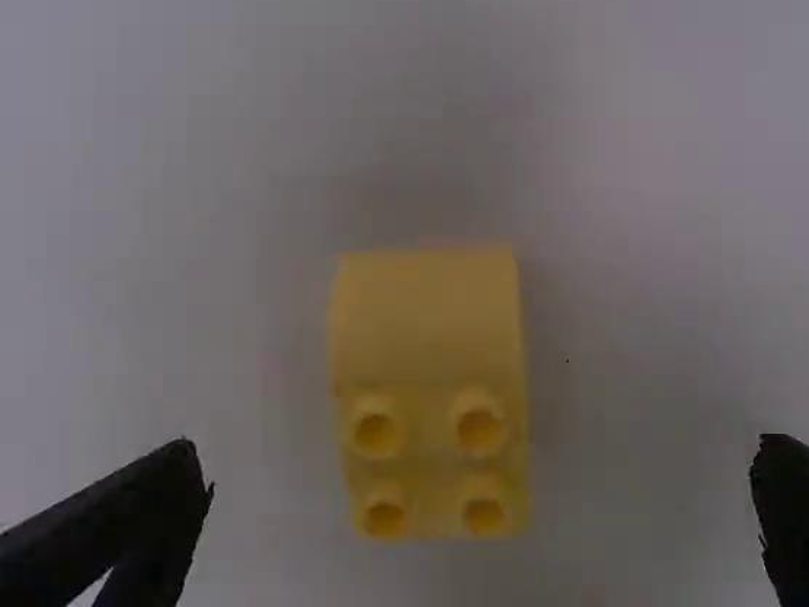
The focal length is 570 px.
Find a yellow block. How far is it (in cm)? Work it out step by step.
Position in the image: (434, 398)
Edge pixels: (420, 250), (437, 538)
Size in the image = √((437 - 420)² + (538 - 250)²) = 289 px
True size ≈ 4.8 cm
Distance = focal length × true size / size in the image = 570 × 4.8 / 289 = 9.5 cm
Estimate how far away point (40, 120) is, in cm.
10.1
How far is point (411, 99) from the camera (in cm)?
10.1
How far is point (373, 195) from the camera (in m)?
0.105
